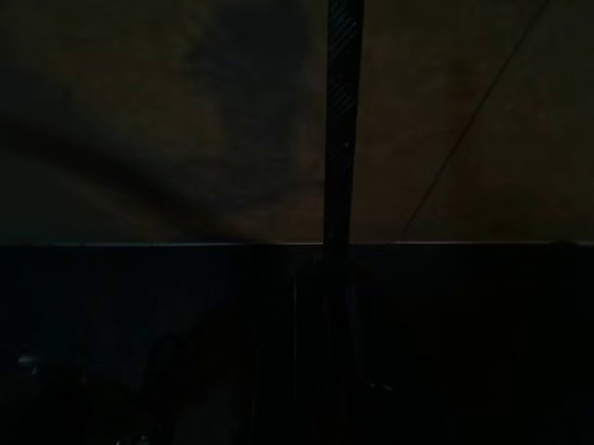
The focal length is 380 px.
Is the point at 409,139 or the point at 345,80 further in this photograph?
the point at 409,139

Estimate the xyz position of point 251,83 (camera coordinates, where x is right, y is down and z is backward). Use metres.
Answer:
(-0.033, -0.092, -0.263)

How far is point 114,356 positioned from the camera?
2.248 ft

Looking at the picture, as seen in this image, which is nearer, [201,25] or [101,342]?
[201,25]

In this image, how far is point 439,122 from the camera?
0.315m

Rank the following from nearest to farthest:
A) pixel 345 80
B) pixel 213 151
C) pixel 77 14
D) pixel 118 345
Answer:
pixel 345 80 → pixel 77 14 → pixel 213 151 → pixel 118 345

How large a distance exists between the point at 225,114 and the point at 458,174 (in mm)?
254

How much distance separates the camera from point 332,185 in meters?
0.086

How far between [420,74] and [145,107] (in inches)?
8.20

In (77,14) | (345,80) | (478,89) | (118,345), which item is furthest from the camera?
(118,345)

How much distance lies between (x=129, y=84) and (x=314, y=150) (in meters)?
0.164

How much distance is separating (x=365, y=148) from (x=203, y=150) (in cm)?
15.3

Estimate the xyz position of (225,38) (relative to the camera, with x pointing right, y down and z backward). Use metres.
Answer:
(-0.045, -0.108, -0.228)

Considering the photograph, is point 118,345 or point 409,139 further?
point 118,345

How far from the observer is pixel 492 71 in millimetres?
262

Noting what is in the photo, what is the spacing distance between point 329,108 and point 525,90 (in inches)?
10.65

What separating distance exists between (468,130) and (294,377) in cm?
31.2

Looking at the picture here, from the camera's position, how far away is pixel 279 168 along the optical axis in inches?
15.24

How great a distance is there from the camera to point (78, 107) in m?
0.293

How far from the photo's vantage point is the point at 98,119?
307 mm

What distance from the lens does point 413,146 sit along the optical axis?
13.70 inches

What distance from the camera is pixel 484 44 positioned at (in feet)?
0.787

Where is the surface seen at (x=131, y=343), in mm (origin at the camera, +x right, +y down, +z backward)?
(-313, 240, -691)
